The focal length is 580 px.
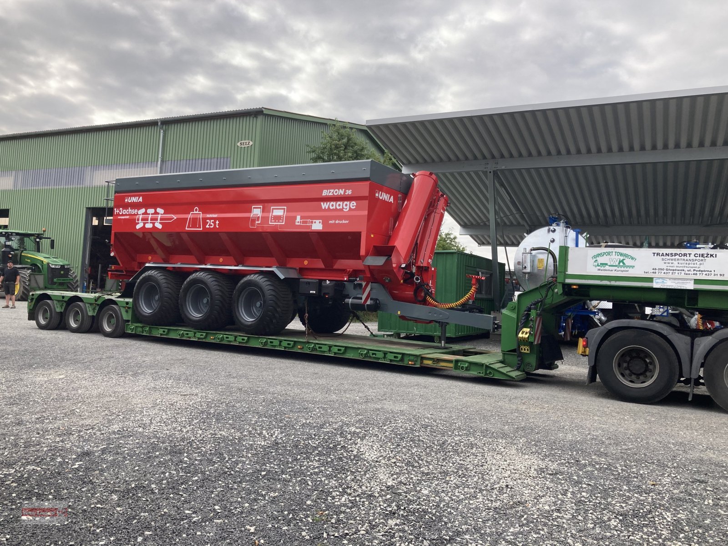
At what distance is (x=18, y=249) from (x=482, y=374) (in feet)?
65.0

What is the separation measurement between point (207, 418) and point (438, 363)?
13.8 feet

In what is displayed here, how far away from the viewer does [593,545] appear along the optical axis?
313 centimetres

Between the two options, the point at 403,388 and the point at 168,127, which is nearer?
the point at 403,388

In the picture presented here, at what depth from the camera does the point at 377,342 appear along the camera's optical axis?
1047cm

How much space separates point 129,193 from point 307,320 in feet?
15.7

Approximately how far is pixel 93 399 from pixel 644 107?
1127 centimetres

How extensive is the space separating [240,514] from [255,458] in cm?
93

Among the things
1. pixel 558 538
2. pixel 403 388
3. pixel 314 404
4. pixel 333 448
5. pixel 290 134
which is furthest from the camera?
pixel 290 134

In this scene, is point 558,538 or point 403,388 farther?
point 403,388

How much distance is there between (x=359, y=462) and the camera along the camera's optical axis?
4.27 meters

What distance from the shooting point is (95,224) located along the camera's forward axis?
27.4 meters

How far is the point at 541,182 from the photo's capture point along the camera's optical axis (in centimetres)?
1589

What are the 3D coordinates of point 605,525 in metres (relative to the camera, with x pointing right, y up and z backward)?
(1.41, -1.47, -3.38)

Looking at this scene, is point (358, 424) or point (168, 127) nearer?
point (358, 424)

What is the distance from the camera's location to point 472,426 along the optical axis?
17.9ft

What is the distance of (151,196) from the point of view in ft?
38.5

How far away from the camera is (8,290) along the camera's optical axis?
19.1 metres

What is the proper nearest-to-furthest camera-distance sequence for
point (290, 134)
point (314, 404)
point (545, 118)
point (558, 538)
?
1. point (558, 538)
2. point (314, 404)
3. point (545, 118)
4. point (290, 134)

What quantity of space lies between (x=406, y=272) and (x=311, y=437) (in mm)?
5293

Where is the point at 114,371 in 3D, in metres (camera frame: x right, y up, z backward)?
(-3.32, -1.31, -7.71)

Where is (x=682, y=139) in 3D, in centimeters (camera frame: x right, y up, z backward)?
(690, 288, -1254)

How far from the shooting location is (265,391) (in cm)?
677
